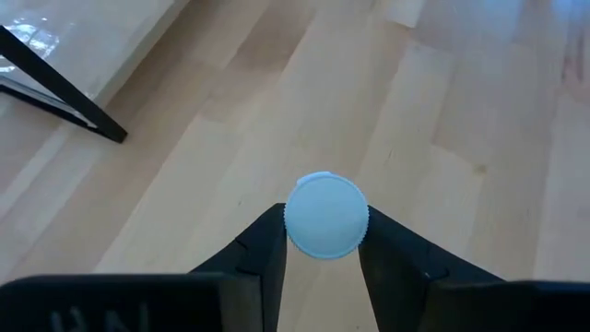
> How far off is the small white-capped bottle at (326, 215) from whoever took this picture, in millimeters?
91 mm, roughly.
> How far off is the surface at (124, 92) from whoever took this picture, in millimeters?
252 mm, roughly.
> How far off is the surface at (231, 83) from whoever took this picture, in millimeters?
259 mm, roughly.
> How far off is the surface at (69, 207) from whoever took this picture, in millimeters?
216 mm, roughly.
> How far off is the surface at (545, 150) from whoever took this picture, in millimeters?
245 mm, roughly.
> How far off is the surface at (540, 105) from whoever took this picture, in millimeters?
261 mm, roughly.
